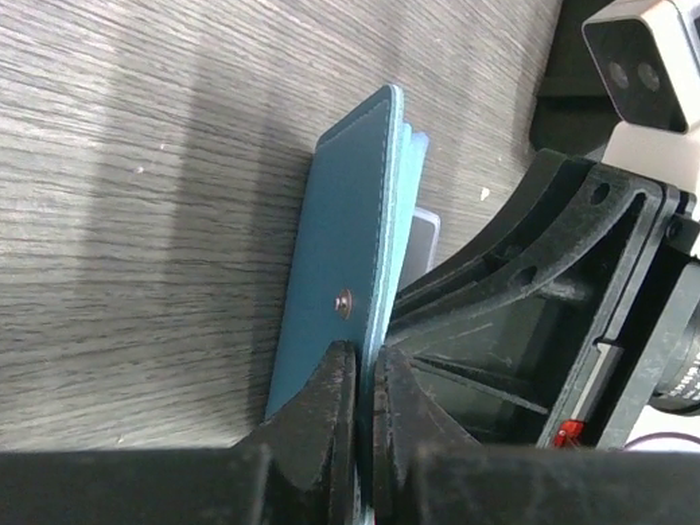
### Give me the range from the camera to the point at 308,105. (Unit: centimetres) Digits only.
20.1

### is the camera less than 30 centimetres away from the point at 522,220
yes

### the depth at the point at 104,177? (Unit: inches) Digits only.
5.7

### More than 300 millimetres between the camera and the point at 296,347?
no

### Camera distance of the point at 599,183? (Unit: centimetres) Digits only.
16.9

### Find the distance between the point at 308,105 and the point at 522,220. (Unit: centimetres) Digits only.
8.3

